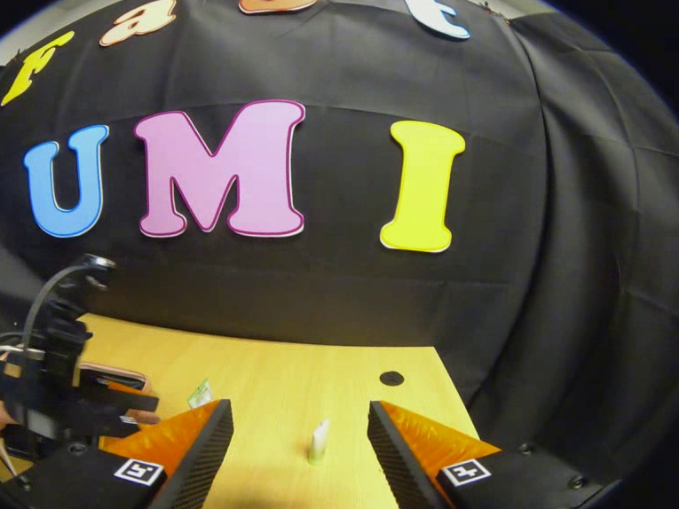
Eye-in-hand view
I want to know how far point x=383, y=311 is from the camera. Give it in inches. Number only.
24.5

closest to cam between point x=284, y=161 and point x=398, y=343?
point x=284, y=161

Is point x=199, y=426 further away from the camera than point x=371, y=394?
No.

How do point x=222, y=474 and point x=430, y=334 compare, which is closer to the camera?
point x=222, y=474

